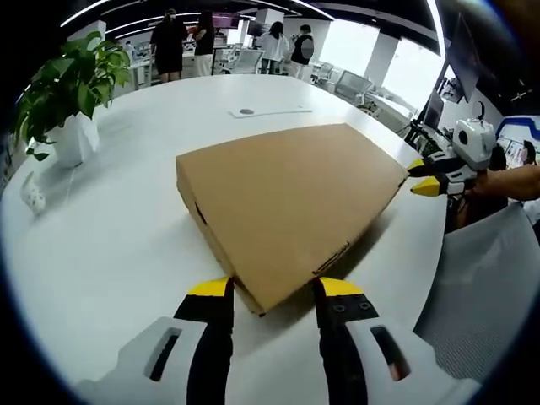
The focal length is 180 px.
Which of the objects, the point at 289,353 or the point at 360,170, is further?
the point at 360,170

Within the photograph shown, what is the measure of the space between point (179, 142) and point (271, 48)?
3484 millimetres

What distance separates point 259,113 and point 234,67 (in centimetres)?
217.1

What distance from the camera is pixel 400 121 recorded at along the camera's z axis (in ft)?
5.570

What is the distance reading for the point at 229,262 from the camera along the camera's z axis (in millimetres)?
104

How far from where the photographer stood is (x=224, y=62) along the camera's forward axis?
3524 mm

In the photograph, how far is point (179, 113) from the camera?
0.401m

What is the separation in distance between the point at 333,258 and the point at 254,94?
2.156 feet

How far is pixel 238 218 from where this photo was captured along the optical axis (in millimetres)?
118

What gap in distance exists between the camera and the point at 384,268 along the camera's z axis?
0.717ft

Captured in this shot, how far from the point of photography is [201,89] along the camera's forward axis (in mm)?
568

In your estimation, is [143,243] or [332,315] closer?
[332,315]

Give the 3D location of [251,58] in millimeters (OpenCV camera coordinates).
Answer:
(-343, -2007, 1905)

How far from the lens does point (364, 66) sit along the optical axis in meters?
3.532

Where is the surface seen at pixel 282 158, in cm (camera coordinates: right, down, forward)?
(0.6, -4.1, 16.8)

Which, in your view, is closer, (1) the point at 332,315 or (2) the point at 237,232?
(1) the point at 332,315

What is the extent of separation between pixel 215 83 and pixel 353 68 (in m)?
5.237

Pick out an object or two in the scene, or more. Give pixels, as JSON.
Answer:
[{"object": "leafy potted plant", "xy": [72, 89]}, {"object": "round white table", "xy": [110, 245]}]
